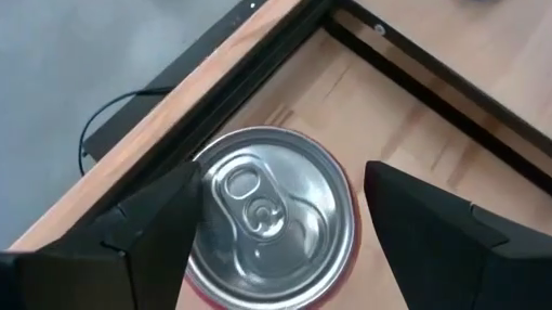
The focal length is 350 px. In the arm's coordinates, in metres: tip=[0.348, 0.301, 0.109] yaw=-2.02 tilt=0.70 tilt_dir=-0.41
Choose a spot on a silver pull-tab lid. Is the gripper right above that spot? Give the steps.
Silver pull-tab lid: at (272, 211)
Going straight down, the gripper lands at: (286, 179)
Error right in the picture ≈ -0.004 m
Error up in the picture ≈ -0.010 m
Picture right, in the arm's axes = (cos(yaw), sin(yaw)) = (cos(-2.02), sin(-2.02)) = (-0.434, -0.901)
Picture up, in the arm's axes = (-sin(yaw), cos(yaw)) = (0.901, -0.434)
Move = error right * picture right + error up * picture up = -0.004 * (-0.434, -0.901) + (-0.010) * (0.901, -0.434) = (-0.007, 0.008) m
Goal = tip + move = (0.348, 0.301) + (-0.007, 0.008) = (0.341, 0.309) m
Distance to move = sqrt((-0.007)^2 + 0.008^2) = 0.011 m
Lined up (within 0.02 m)? 0.011 < 0.02, so yes
